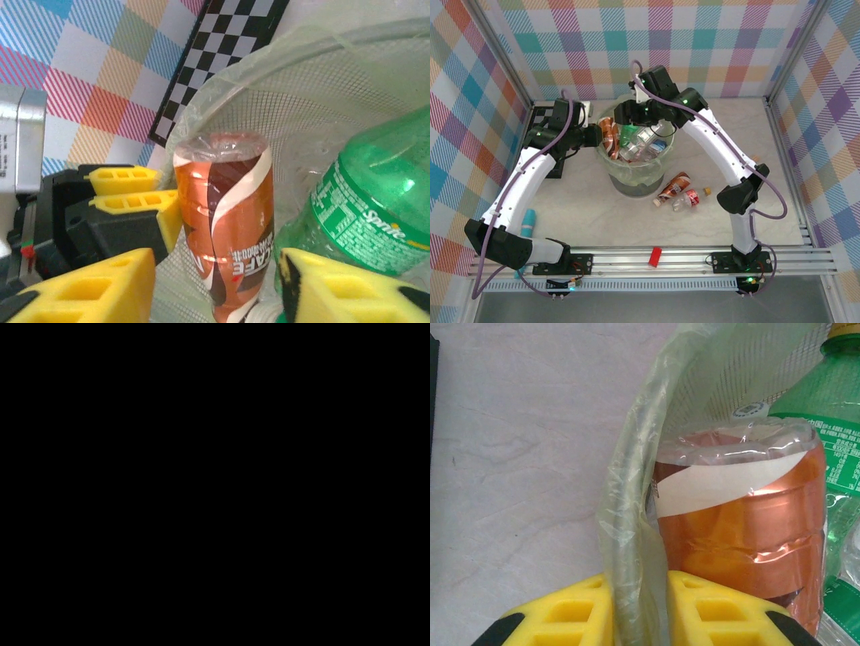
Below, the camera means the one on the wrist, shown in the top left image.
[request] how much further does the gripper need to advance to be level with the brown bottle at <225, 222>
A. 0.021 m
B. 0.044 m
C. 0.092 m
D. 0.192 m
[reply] B
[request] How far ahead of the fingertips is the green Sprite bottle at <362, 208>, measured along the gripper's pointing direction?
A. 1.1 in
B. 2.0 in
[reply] A
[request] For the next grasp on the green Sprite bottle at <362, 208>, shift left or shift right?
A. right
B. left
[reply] A
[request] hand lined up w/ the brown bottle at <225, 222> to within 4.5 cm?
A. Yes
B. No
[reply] A
